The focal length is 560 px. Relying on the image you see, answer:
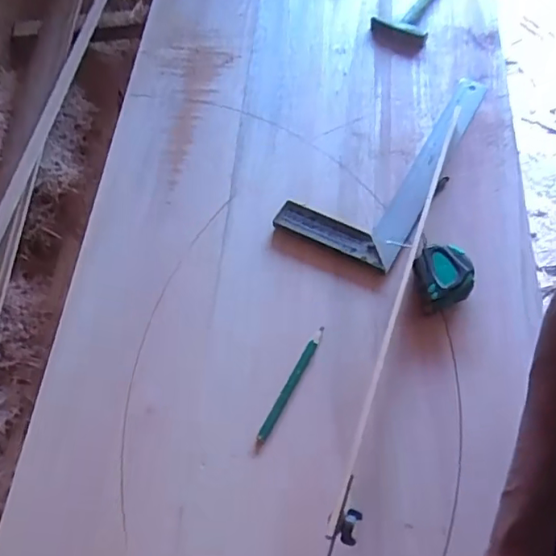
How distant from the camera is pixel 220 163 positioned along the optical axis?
0.78 m

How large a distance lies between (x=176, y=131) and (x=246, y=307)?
296mm

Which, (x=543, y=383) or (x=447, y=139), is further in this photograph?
(x=447, y=139)

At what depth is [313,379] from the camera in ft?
2.00

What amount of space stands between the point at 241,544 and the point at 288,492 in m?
0.07

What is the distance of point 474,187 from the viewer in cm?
72.5

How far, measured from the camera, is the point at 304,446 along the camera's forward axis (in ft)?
1.94

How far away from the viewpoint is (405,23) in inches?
34.12

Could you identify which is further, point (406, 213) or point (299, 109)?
point (299, 109)

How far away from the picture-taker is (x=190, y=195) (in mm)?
755

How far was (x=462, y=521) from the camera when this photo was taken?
0.62m

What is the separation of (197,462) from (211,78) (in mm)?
569

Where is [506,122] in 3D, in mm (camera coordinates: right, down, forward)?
(317, -215, 779)

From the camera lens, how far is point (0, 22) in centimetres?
94.7

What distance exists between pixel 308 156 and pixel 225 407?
1.167 ft

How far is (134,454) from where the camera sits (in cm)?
59.0

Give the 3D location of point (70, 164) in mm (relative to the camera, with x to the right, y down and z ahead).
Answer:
(-328, -179, 893)

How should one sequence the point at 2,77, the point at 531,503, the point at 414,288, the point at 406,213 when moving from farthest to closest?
the point at 2,77, the point at 406,213, the point at 414,288, the point at 531,503

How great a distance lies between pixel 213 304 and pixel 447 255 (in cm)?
27.9

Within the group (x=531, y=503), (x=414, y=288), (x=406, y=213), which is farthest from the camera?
(x=406, y=213)

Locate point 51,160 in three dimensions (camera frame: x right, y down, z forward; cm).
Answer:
(-34.5, -17.8, 85.9)

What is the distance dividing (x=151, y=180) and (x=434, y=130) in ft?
1.29
